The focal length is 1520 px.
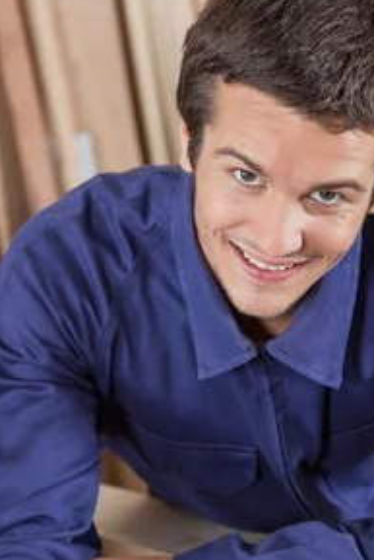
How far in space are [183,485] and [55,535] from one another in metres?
0.36

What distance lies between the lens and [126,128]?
11.5 feet

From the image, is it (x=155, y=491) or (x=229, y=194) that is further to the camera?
(x=155, y=491)

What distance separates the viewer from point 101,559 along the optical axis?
1819mm

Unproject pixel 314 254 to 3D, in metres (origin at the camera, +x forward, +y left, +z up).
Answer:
(1.66, -0.14, 0.03)

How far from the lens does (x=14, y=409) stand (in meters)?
1.78

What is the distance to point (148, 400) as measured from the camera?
193 centimetres

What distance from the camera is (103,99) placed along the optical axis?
11.4ft

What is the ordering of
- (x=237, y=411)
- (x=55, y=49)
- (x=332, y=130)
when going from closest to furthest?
(x=332, y=130) < (x=237, y=411) < (x=55, y=49)

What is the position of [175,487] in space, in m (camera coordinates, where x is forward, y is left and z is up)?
(2.12, 0.02, -0.29)

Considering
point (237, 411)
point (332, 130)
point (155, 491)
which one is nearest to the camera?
point (332, 130)

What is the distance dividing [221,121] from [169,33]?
1.87 metres

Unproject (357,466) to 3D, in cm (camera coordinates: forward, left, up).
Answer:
(201, -23, -25)

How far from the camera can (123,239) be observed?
1.89 metres

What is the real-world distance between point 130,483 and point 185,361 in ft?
5.86

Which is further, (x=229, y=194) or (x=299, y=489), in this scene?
(x=299, y=489)

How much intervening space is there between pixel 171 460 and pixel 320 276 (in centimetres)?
40

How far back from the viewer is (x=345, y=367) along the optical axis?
1.88m

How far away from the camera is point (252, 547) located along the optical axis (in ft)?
5.75

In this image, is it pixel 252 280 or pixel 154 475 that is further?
pixel 154 475

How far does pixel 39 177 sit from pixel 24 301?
5.34 feet

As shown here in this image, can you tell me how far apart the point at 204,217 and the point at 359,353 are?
0.29 m

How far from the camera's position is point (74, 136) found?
136 inches
